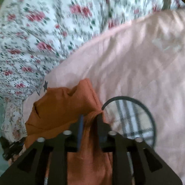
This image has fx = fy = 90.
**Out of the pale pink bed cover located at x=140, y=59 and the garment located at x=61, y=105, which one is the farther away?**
the garment

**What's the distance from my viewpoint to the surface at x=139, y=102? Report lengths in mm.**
113 mm

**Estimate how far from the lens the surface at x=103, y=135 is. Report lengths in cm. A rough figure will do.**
8 cm

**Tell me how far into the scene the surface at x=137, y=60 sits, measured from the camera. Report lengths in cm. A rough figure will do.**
13 cm

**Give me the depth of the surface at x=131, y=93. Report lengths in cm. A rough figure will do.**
12 cm

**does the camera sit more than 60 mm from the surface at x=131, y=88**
yes

